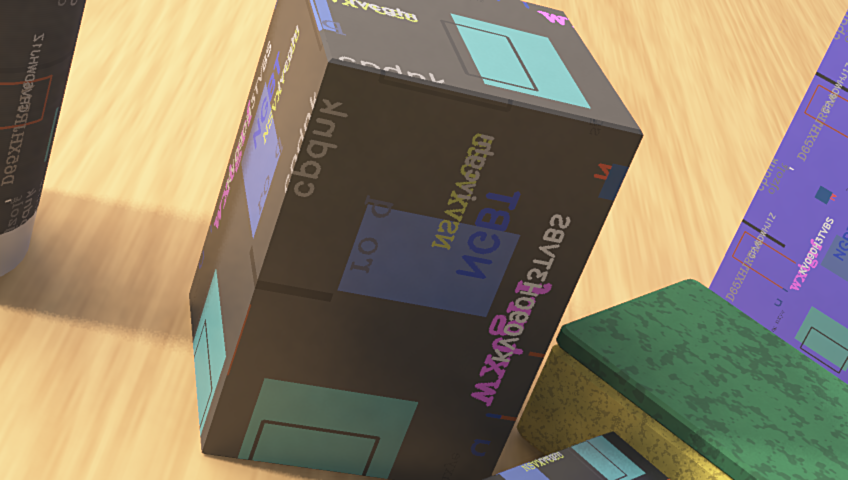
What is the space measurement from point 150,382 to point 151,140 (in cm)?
13.6

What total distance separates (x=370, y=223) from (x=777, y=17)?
2.042ft

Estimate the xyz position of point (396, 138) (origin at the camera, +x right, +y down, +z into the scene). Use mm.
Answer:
(-6, -23, 321)

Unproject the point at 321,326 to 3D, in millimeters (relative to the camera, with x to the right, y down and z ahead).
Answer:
(-24, 21, 344)

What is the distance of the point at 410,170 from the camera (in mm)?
326

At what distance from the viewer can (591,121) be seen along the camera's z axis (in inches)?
12.91

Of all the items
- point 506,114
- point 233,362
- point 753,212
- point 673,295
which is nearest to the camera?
point 506,114

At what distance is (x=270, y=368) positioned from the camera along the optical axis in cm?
34.8

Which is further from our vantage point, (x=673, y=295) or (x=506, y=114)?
(x=673, y=295)

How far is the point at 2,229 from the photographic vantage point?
1.262ft

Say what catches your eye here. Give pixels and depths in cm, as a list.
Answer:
- box (400, 233): 33.4 cm

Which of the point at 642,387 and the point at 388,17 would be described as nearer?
the point at 388,17

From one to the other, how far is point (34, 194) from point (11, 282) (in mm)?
25

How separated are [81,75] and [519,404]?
0.230 meters

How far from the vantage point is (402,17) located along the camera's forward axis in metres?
0.344

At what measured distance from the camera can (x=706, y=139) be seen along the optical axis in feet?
2.191

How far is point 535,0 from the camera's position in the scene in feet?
2.504

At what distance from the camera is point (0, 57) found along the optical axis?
35.2 centimetres
